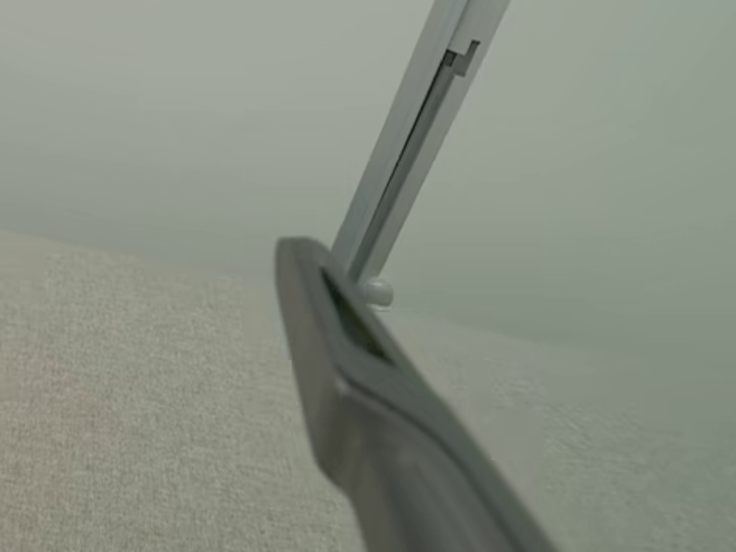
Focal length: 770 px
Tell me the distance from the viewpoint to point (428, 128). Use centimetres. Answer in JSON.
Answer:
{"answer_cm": 78.9}
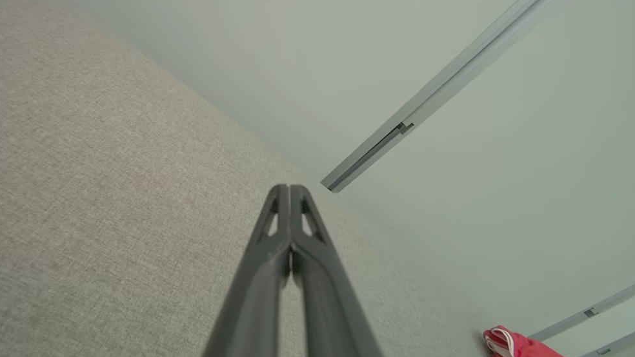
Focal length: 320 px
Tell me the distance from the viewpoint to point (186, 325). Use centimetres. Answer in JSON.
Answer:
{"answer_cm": 19.2}
